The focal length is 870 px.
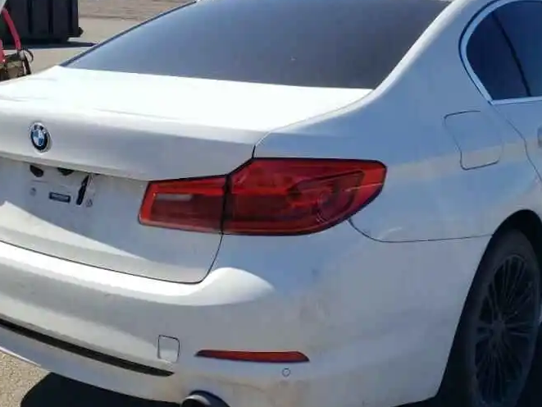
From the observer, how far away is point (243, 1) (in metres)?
3.93

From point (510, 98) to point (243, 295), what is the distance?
1.59 metres

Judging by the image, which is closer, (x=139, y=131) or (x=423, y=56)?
(x=139, y=131)

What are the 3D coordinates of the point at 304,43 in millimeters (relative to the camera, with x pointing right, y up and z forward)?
(130, 613, 3324)

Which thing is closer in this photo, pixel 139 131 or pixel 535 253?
pixel 139 131

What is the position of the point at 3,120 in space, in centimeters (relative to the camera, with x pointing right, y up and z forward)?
(-88, 28, 293)

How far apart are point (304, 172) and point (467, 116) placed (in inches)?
35.1

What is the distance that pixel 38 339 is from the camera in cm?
290

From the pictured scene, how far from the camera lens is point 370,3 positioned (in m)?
3.58

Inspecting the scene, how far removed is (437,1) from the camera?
3505mm

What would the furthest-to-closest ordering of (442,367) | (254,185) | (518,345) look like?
(518,345), (442,367), (254,185)

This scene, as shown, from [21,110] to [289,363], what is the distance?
122 centimetres

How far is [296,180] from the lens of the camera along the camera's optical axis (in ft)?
8.05

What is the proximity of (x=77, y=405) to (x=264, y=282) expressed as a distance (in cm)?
151

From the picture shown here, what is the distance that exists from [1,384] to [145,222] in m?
1.56

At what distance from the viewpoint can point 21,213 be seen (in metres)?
2.93

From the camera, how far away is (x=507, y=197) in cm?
314

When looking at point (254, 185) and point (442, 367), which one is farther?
point (442, 367)

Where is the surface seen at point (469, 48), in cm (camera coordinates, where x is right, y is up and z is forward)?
(76, 60, 332)

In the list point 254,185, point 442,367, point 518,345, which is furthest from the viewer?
point 518,345

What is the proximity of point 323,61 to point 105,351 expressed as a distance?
1.27m

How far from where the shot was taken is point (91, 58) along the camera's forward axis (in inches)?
147

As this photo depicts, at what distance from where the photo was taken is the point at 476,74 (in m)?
3.28
